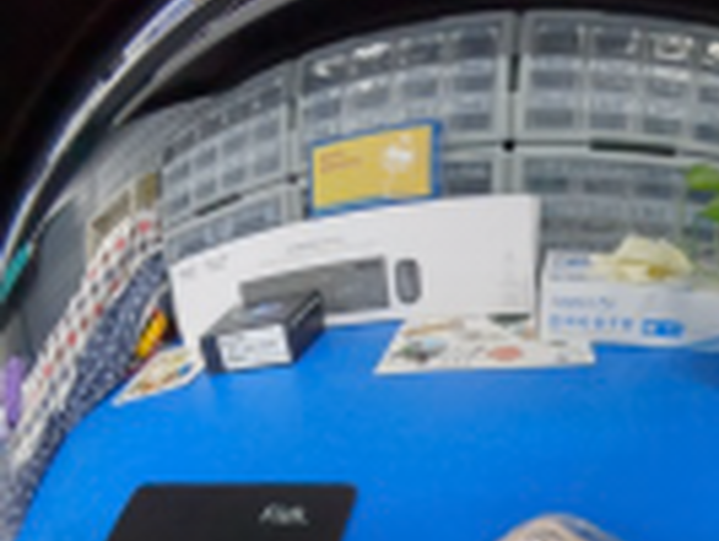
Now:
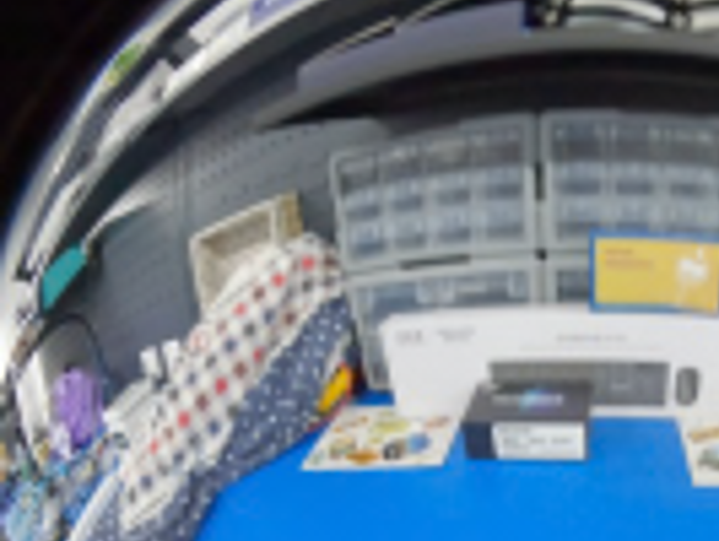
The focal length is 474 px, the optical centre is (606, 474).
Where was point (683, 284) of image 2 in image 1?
[391, 171]
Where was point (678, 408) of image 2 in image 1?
[403, 307]
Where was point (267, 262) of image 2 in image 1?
[118, 231]
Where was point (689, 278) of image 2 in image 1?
[396, 165]
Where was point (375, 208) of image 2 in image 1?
[185, 168]
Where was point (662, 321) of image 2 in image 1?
[374, 214]
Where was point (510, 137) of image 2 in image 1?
[276, 83]
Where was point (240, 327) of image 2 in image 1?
[89, 287]
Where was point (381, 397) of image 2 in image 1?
[185, 338]
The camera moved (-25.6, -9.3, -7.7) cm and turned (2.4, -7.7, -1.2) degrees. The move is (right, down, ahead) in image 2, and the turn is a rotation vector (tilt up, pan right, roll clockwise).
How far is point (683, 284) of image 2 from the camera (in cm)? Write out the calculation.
Same point in image 1: (391, 171)
Lens distortion: too large to triangulate
Depth by eye ≈ 50.5 cm
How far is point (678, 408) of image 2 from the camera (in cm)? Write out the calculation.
Same point in image 1: (403, 307)
Lens distortion: too large to triangulate
Depth by eye ≈ 60.2 cm
